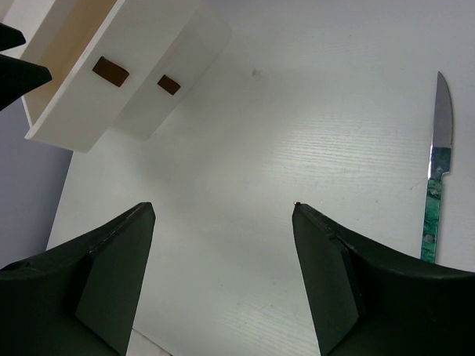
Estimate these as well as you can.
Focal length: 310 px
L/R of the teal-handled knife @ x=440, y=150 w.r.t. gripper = right
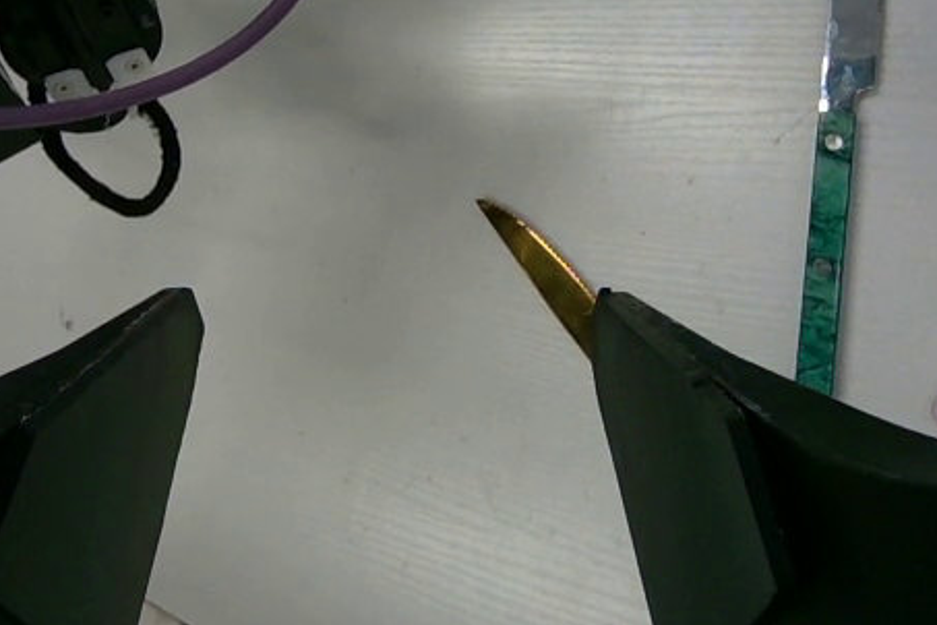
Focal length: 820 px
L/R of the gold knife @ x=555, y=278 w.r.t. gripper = right
